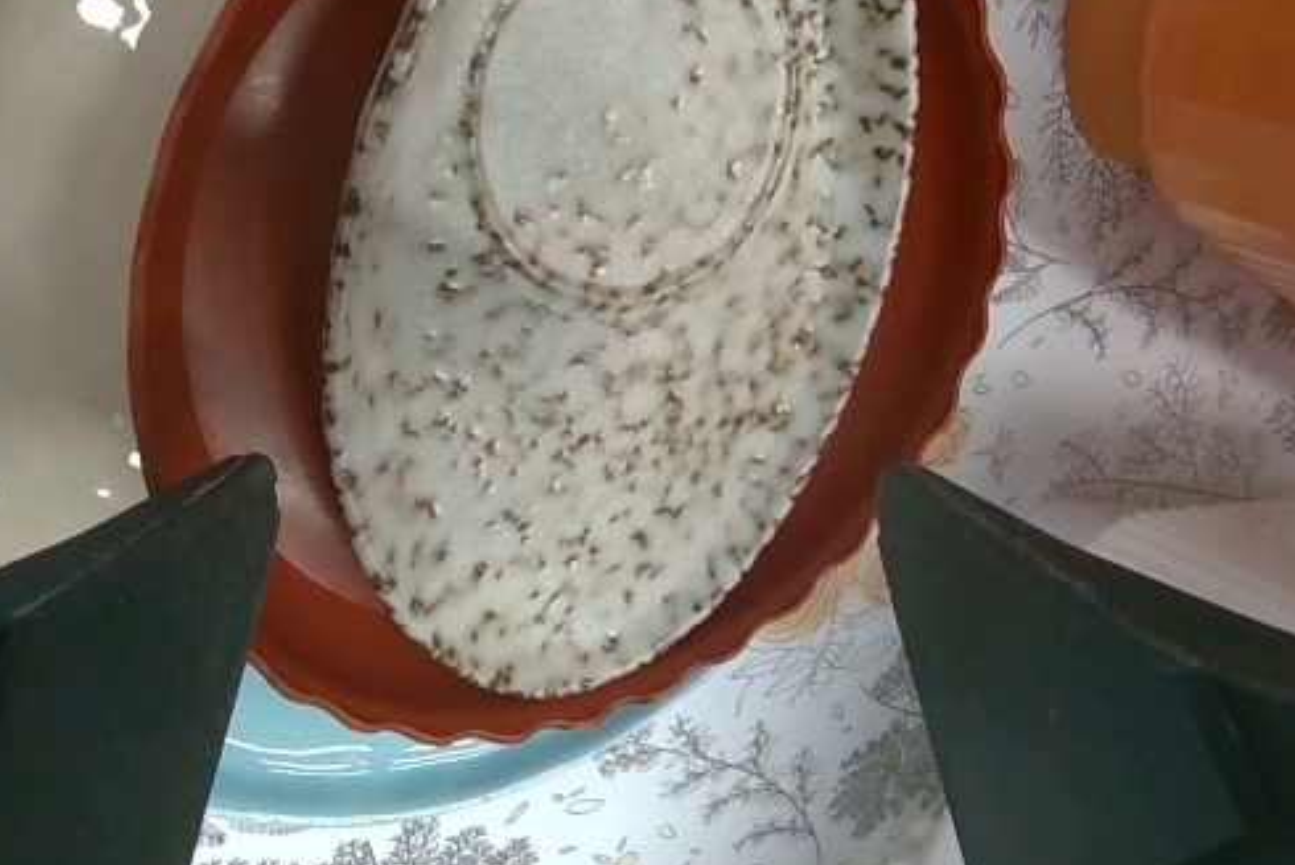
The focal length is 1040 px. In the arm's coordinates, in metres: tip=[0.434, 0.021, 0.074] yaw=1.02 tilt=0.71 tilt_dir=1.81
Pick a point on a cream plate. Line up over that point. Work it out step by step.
Cream plate: pixel (625, 183)
Going straight down, the gripper lands at: (461, 389)
Offset right in the image ≈ 0.030 m
Offset up in the image ≈ 0.033 m
Image right, in the arm's axes = (cos(yaw), sin(yaw)) = (cos(1.02), sin(1.02)) = (0.523, 0.852)
Image up, in the arm's axes = (-sin(yaw), cos(yaw)) = (-0.852, 0.523)
Move = offset right * image right + offset up * image up = 0.030 * (0.523, 0.852) + 0.033 * (-0.852, 0.523) = (-0.012, 0.043) m
Goal = tip + move = (0.434, 0.021) + (-0.012, 0.043) = (0.422, 0.064) m
Distance to move = sqrt((-0.012)^2 + 0.043^2) = 0.045 m
Lined up before moving (within 0.02 m)? 0.045 >= 0.02, so no
